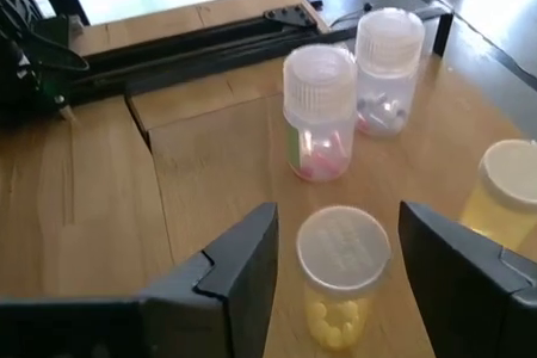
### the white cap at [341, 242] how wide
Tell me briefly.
26 mm or so.

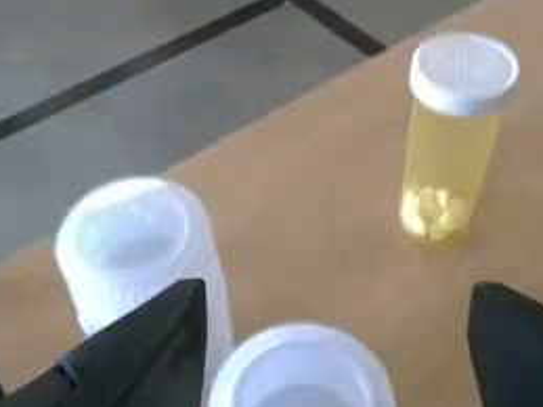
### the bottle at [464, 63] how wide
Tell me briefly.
22 mm or so.

